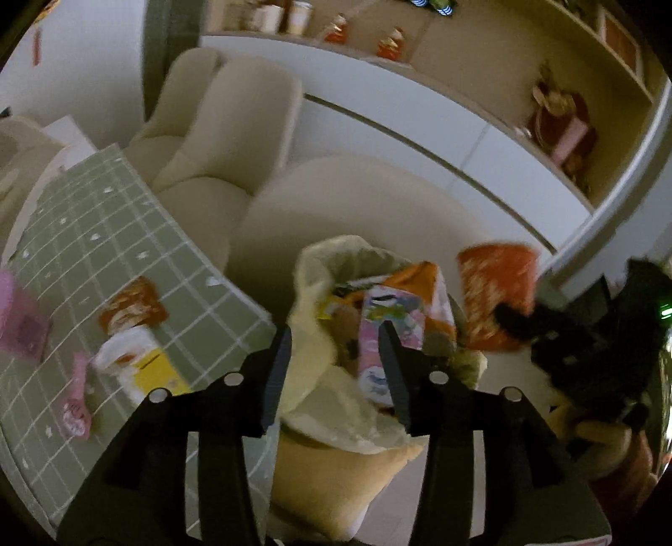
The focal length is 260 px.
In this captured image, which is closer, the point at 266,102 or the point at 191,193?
the point at 266,102

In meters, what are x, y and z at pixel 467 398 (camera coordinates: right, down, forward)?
(0.039, 0.038, 0.061)

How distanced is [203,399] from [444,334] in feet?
0.838

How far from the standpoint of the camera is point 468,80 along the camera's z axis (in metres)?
0.641

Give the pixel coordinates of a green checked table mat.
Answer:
(84,252)

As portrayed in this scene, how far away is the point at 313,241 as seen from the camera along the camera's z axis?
30.8 centimetres

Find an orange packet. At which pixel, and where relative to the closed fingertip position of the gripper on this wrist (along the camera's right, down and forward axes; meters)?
[420, 277], offset (0.100, -0.024, 0.153)

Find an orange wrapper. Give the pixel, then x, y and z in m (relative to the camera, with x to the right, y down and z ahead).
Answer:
(132, 303), at (-0.208, 0.036, 0.206)

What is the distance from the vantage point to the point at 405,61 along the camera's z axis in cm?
70.8

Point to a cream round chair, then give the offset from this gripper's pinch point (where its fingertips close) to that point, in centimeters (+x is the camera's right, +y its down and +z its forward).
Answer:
[357,202], offset (2.8, -11.2, 16.4)

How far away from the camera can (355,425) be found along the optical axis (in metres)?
0.167

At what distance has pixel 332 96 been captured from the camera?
700 mm

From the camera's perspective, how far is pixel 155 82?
104.9cm

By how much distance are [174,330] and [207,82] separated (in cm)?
99.6

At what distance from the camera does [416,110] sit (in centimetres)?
60.4

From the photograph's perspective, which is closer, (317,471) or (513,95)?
(317,471)

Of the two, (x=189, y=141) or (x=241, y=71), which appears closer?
(x=241, y=71)

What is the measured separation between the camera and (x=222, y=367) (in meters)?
0.217

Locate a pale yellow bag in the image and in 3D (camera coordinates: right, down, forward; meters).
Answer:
(319, 399), at (-0.010, 0.094, 0.167)

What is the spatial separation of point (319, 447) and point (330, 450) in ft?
0.066

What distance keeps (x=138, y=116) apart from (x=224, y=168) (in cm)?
150.5

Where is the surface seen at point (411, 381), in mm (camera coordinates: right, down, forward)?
(24, 35, 72)

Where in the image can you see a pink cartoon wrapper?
[374, 324]
